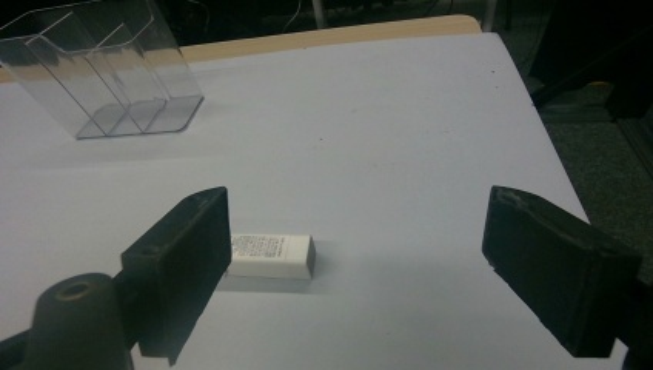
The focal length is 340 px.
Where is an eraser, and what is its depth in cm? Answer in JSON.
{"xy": [268, 256], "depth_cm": 17.9}
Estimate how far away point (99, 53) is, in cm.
25.8
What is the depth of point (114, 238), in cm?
23.5
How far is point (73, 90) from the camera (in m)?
0.281
